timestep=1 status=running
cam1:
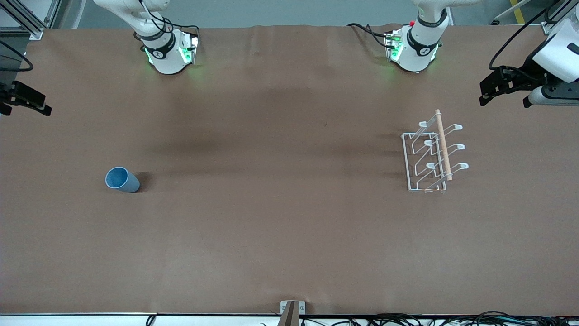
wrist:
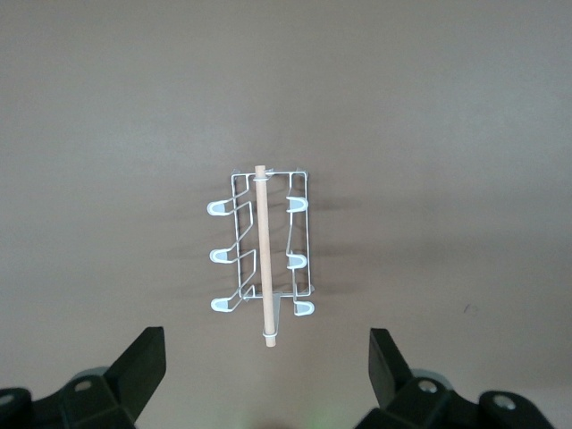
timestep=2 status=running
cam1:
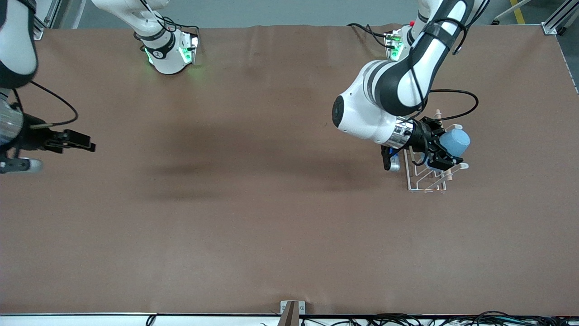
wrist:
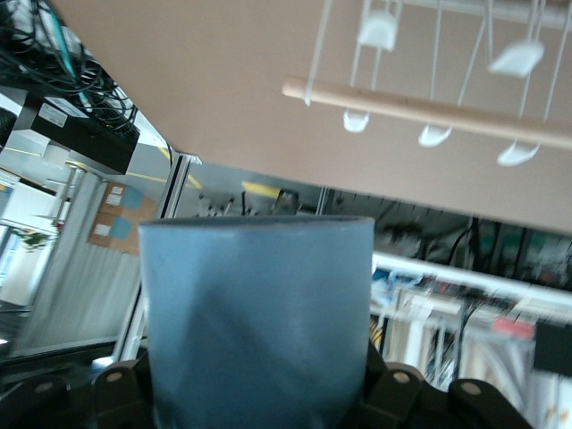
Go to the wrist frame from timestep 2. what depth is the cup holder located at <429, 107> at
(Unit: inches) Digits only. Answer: 9.0
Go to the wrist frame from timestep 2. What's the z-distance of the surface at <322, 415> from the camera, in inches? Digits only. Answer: 3.7
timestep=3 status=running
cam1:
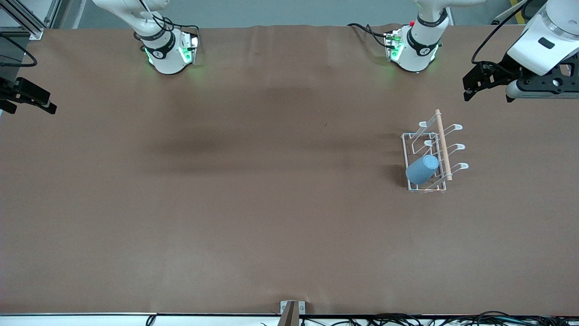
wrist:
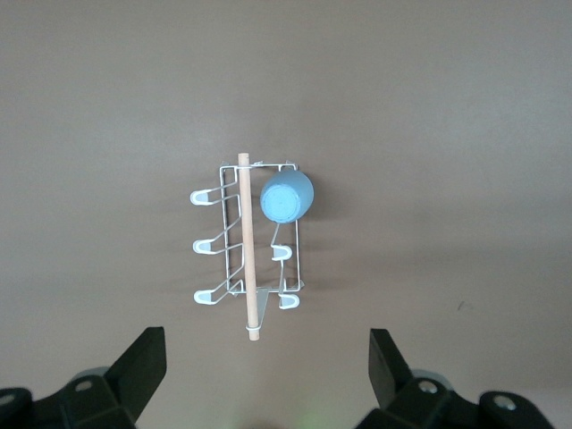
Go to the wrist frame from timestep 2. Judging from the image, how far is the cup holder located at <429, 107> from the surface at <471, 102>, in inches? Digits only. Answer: 12.0
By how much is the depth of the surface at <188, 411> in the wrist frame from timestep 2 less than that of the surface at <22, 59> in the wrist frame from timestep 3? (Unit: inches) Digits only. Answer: 19.7
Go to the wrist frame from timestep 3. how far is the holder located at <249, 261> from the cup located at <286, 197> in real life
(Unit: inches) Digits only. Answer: 3.8
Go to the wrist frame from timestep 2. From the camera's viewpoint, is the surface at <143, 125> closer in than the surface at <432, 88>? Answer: No.
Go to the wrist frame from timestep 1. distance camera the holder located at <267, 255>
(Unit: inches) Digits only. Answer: 18.1
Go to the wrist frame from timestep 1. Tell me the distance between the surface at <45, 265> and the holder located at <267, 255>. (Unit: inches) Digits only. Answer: 18.7
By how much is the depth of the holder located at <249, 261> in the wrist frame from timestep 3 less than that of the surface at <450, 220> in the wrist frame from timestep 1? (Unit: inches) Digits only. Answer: 6.9
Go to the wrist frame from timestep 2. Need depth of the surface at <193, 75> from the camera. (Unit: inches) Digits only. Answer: 22.3
